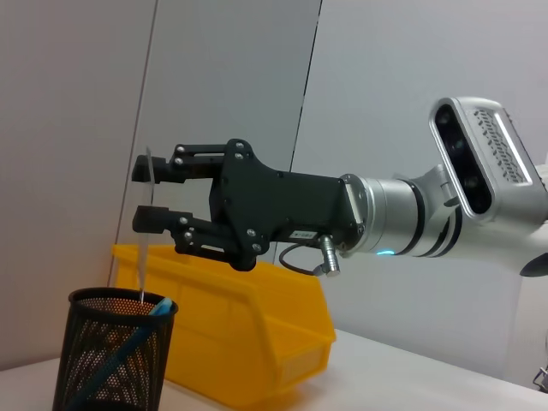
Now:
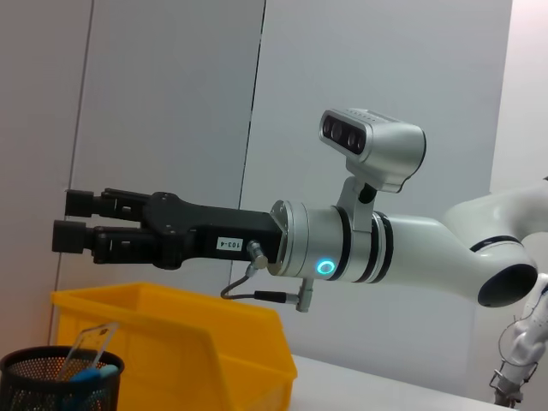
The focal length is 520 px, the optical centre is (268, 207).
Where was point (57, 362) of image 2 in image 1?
[118, 303]
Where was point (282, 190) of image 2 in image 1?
[331, 167]
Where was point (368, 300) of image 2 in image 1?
[411, 279]
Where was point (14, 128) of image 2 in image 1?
[87, 90]
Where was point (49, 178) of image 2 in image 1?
[115, 139]
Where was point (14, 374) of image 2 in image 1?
[82, 305]
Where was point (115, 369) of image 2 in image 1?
[170, 310]
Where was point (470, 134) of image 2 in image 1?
[528, 118]
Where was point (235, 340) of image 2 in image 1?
[277, 302]
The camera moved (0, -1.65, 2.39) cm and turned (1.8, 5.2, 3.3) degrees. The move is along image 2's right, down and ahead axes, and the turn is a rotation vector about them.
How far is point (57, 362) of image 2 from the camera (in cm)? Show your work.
Match in image 1: (118, 303)
Lens distortion: small
Without the rotation = (118, 303) rotated by (-1.8, -5.2, -3.3) degrees = (71, 333)
Shift in y = 333 − 362 = -29 px
Pixels from centre = 333 − 207 = 126 px
Depth = (focal length × move down − pixels from centre × move ahead) / shift = (520 × (-1.65) − 126 × 2.39) / (-29) = (-858 − 301.14) / (-29) = -1159.14 / (-29) = 40.0 cm
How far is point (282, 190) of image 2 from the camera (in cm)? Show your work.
Match in image 1: (331, 167)
Lens distortion: small
Without the rotation = (331, 167) rotated by (-1.8, -5.2, -3.3) degrees = (282, 181)
Shift in y = 181 − 190 = -9 px, too small to triangulate
Estimated depth ≈ 90.1 cm
